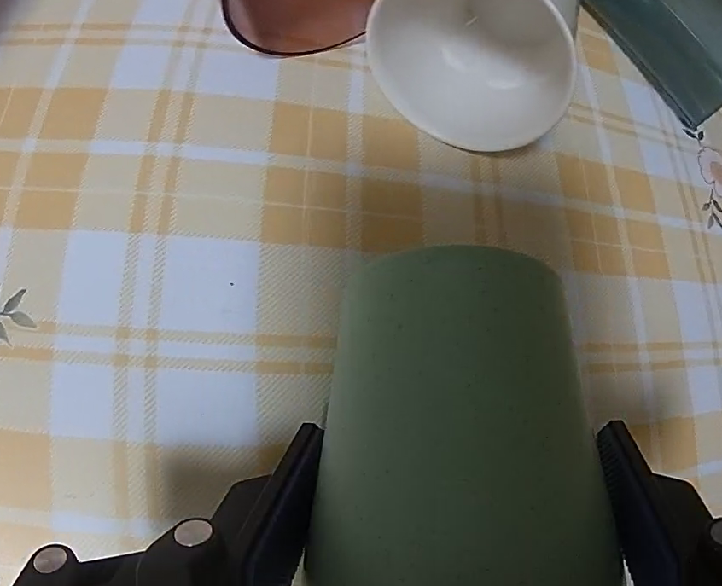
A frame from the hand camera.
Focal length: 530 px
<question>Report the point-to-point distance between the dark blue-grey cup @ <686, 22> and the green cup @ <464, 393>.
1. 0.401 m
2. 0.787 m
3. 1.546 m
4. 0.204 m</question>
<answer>4</answer>
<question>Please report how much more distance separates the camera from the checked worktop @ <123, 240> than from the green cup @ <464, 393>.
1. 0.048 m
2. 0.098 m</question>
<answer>1</answer>
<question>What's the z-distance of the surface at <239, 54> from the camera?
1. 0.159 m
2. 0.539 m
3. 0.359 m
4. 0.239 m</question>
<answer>1</answer>
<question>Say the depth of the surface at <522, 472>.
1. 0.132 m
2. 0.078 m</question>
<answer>2</answer>
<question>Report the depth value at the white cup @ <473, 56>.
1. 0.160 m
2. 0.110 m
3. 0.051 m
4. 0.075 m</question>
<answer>1</answer>
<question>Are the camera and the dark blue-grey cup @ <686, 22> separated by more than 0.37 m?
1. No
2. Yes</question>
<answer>1</answer>
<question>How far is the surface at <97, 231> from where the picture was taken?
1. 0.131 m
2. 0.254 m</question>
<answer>1</answer>
